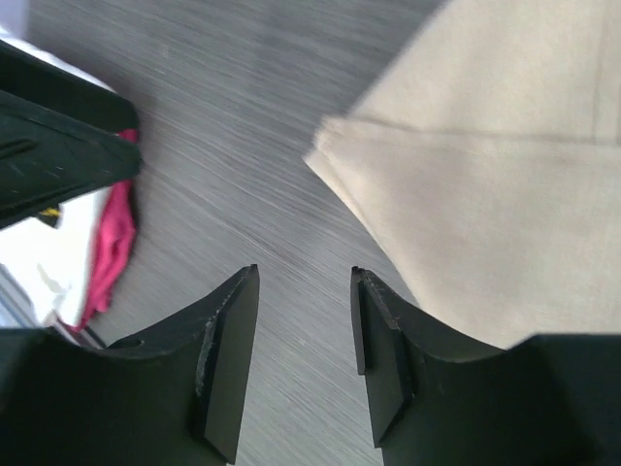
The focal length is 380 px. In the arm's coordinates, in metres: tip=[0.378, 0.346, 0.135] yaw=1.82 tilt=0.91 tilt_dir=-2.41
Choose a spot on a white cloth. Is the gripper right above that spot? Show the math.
White cloth: at (49, 259)
Going straight down, the gripper lands at: (389, 248)
Gap right in the image: about -0.353 m
Gap up in the image: about -0.036 m
Image right, in the arm's axes = (cos(yaw), sin(yaw)) = (cos(1.82), sin(1.82)) = (-0.247, 0.969)
Image up, in the arm's axes = (-sin(yaw), cos(yaw)) = (-0.969, -0.247)
Move = gap right * image right + gap up * image up = -0.353 * (-0.247, 0.969) + (-0.036) * (-0.969, -0.247) = (0.122, -0.333) m
Target = tip + move = (0.378, 0.346) + (0.122, -0.333) = (0.500, 0.013) m
Distance to move = sqrt(0.122^2 + (-0.333)^2) = 0.355 m
Lined up (within 0.02 m)? 0.355 >= 0.02, so no
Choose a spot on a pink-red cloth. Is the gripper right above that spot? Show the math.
Pink-red cloth: at (117, 228)
Going straight down, the gripper lands at: (389, 248)
Gap right in the image: about -0.262 m
Gap up in the image: about -0.001 m
Image right, in the arm's axes = (cos(yaw), sin(yaw)) = (cos(1.82), sin(1.82)) = (-0.247, 0.969)
Image up, in the arm's axes = (-sin(yaw), cos(yaw)) = (-0.969, -0.247)
Move = gap right * image right + gap up * image up = -0.262 * (-0.247, 0.969) + (-0.001) * (-0.969, -0.247) = (0.066, -0.254) m
Target = tip + move = (0.378, 0.346) + (0.066, -0.254) = (0.444, 0.092) m
Distance to move = sqrt(0.066^2 + (-0.254)^2) = 0.262 m
Lined up (within 0.02 m)? 0.262 >= 0.02, so no
